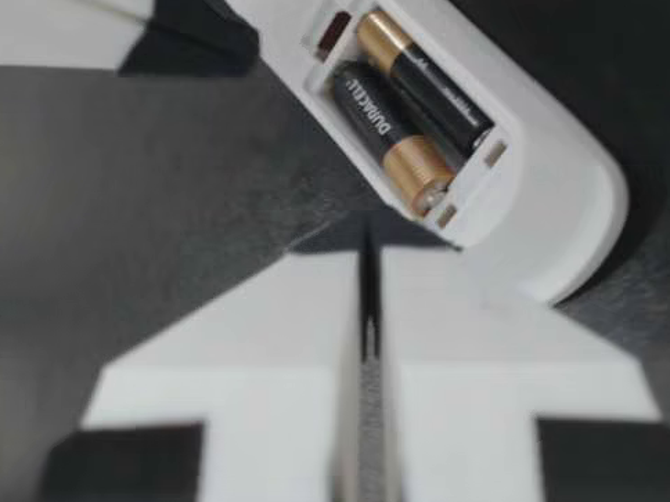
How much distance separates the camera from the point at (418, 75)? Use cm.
The point at (418, 75) sits about 21.8 cm away.
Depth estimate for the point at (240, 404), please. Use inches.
2.6 in from the camera.
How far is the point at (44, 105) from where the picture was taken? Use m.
Somewhere near 0.372 m.
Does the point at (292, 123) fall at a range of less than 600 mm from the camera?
yes
